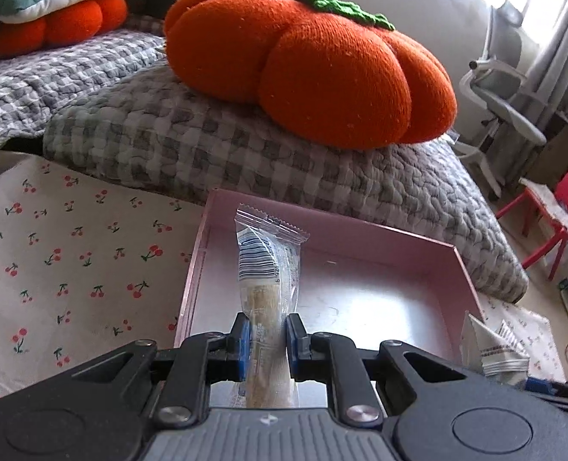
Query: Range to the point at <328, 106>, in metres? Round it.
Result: 0.25 metres
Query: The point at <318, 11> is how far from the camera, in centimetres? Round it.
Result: 27 centimetres
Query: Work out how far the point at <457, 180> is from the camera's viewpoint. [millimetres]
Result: 369 millimetres
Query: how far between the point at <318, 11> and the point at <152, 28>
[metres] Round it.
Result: 0.46 metres
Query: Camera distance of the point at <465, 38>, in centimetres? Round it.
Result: 155 centimetres
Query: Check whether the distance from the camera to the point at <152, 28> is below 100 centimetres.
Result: yes
